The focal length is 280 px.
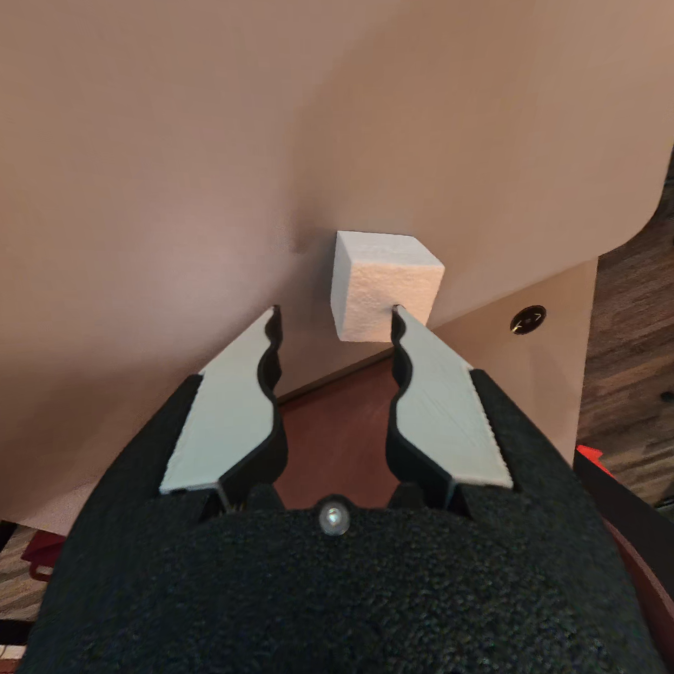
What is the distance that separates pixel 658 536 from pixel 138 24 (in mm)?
795

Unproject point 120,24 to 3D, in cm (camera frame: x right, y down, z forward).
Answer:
(-8.6, -12.5, 11.3)

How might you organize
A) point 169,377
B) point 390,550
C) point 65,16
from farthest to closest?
point 169,377 → point 65,16 → point 390,550

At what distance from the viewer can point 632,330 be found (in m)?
1.440

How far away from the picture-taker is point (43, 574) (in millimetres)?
1515

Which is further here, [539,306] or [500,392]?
[539,306]

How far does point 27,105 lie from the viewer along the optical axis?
0.123m

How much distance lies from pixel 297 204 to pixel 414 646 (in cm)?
17.3

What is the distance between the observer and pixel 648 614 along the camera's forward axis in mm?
155

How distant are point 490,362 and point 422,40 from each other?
28.1 centimetres

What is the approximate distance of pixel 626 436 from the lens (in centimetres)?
214.0

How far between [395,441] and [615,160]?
0.221 meters

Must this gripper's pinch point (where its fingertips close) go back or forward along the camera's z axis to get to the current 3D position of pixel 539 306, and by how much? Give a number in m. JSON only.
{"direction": "forward", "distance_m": 0.123}

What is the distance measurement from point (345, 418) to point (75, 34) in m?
0.257

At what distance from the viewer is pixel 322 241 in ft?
0.574

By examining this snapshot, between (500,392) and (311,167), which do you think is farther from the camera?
(311,167)

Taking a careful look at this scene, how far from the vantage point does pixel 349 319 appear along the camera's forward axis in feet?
0.500

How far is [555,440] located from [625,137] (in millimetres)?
432

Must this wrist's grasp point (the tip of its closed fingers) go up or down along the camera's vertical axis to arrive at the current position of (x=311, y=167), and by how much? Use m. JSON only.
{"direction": "up", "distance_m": 0.076}

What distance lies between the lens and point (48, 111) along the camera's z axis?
0.411 feet

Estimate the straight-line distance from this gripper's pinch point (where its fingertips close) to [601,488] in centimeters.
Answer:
62.9

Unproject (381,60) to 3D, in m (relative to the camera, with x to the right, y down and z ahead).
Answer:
(0.020, -0.127, 0.130)

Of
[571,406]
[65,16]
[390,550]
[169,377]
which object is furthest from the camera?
[571,406]

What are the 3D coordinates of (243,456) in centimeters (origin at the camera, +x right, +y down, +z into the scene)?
(-2.2, 2.8, 6.6)

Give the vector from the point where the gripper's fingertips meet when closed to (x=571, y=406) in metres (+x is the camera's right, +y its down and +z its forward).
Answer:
(0.326, 0.110, 0.239)

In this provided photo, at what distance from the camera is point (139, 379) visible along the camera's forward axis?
0.720ft

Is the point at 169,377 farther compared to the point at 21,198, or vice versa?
the point at 169,377
